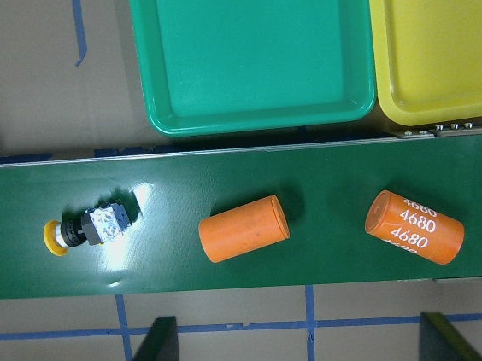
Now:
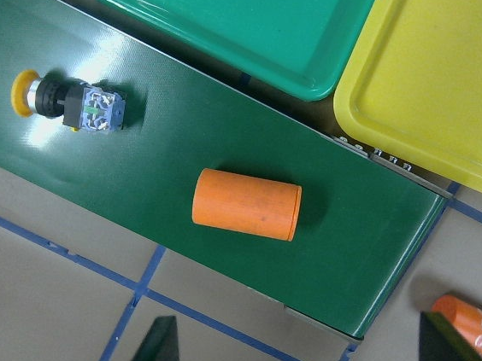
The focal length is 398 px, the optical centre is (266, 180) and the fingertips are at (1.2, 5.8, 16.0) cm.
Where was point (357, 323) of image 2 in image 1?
out of view
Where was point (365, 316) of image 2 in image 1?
out of view
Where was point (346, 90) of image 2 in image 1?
[386, 92]
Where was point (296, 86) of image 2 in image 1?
[344, 113]
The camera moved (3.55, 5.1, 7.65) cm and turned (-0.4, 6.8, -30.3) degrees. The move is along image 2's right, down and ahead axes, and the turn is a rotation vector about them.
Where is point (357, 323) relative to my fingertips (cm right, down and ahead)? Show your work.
Match in image 1: out of view, so can't triangulate
Depth by eye: about 36.2 cm
Right of the camera = (x - centre x) * depth / focal length = (357 - 266) * 36.2 / 398 = 8.3 cm
Down from the camera = (y - centre y) * depth / focal length = (323 - 180) * 36.2 / 398 = 13.0 cm
Offset = (right, down, depth) - fingertips = (8.3, 13.0, 36.2) - (1.2, 5.8, 16.0) = (7.1, 7.2, 20.2) cm
Between the fingers? no
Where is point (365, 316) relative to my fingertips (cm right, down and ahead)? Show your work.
Match in image 1: out of view, so can't triangulate
Depth by eye: about 36.0 cm
Right of the camera = (x - centre x) * depth / focal length = (365 - 266) * 36.0 / 398 = 9.0 cm
Down from the camera = (y - centre y) * depth / focal length = (316 - 180) * 36.0 / 398 = 12.3 cm
Offset = (right, down, depth) - fingertips = (9.0, 12.3, 36.0) - (1.2, 5.8, 16.0) = (7.8, 6.5, 20.0) cm
Between the fingers? no
